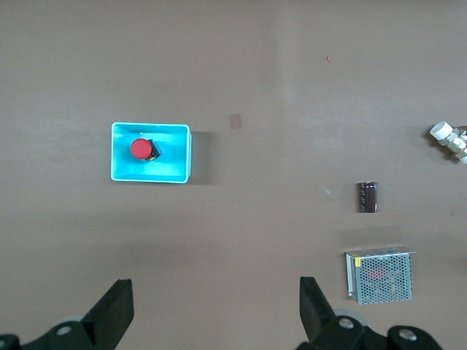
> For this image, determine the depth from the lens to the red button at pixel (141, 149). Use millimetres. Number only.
513
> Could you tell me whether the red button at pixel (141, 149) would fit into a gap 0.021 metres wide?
No.
